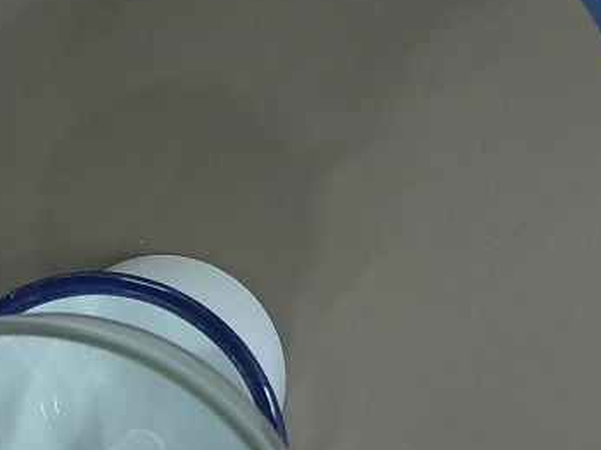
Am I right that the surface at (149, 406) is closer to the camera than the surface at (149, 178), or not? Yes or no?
Yes
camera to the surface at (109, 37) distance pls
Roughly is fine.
0.32 m or so.
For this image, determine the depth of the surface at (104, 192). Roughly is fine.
Maybe 0.33 m.
